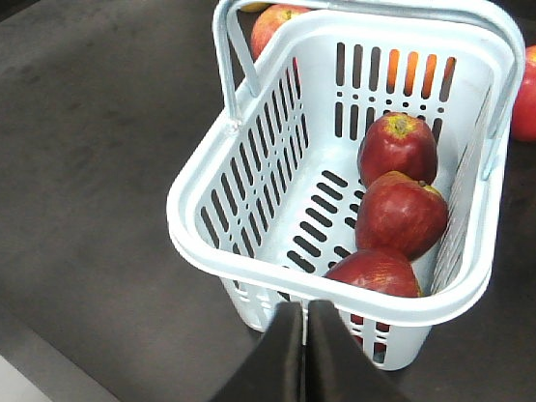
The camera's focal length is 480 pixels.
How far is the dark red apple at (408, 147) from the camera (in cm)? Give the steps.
Actual size ≈ 6.7 cm
Endpoints: (360, 150), (436, 146)
Size in pixels = √((436 - 360)² + (150 - 146)²) = 76 px
Distance = focal length × actual size / size in pixels = 480 × 6.7 / 76 = 42.3 cm
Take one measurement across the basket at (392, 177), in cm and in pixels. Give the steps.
Actual size ≈ 19.6 cm
Endpoints: (197, 146), (499, 195)
Size in pixels = √((499 - 197)² + (195 - 146)²) = 306 px
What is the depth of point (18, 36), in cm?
71.7
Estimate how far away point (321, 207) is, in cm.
47.3
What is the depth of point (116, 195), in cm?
50.9
